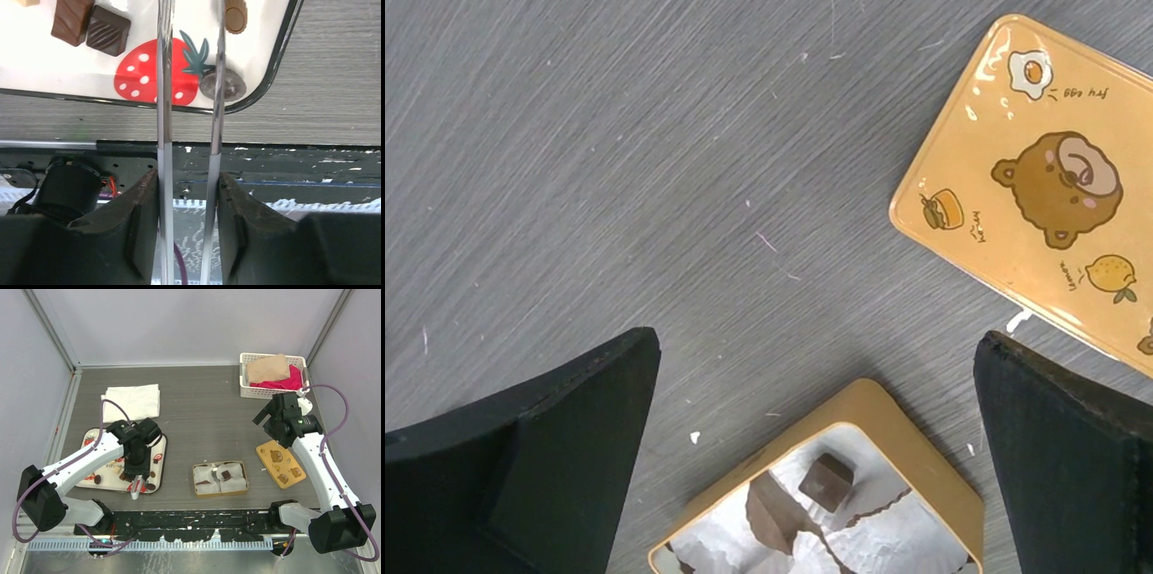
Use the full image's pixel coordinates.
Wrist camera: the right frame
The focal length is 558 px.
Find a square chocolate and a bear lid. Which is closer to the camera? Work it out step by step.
Square chocolate: pixel (825, 480), depth ≈ 33.6 cm
Bear lid: pixel (1126, 203), depth ≈ 25.5 cm
Comparison: 25.5 < 33.6
Closer to the camera: bear lid
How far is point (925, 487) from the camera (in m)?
0.293
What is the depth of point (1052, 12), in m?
0.253
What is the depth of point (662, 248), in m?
0.350
